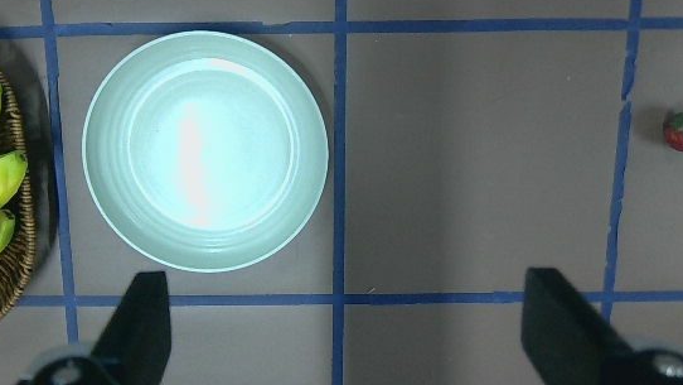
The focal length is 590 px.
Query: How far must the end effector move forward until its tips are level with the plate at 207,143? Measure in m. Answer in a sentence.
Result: The gripper's remaining advance to be level with the plate at 207,143 is 0.333 m.
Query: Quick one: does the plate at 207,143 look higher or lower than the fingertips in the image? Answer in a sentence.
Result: The plate at 207,143 is higher in the image.
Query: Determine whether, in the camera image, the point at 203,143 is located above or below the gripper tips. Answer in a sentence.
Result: The point at 203,143 appears above the gripper tips in the camera image.
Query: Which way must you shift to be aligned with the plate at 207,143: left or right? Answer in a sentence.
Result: The plate at 207,143 lies to the gripper's left.
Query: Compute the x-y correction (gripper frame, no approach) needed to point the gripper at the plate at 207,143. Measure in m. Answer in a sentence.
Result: In the gripper's own frame, pointing the fingers straight at the plate at 207,143 calls for a shift of 0.099 m left and 0.033 m down.
